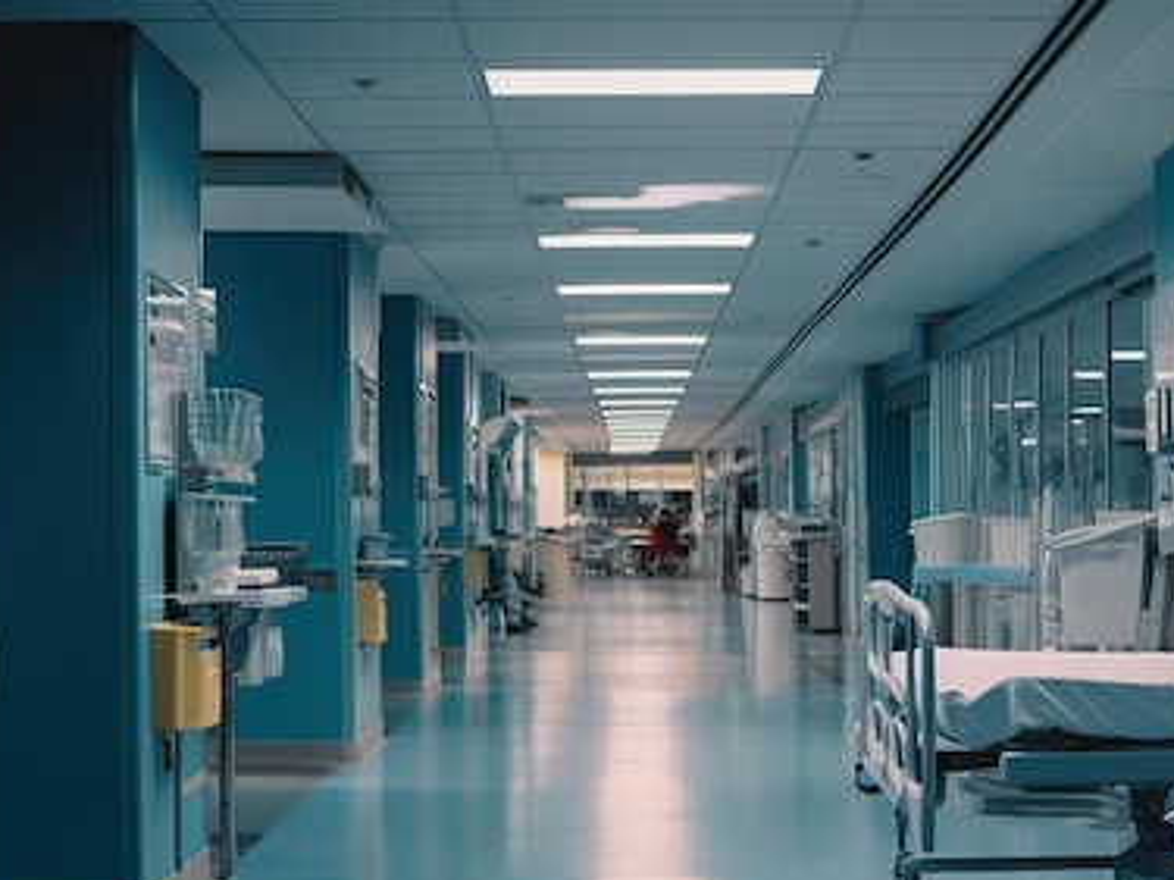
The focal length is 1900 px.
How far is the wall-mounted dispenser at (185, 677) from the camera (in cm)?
580.5
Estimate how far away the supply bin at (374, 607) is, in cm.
975.0
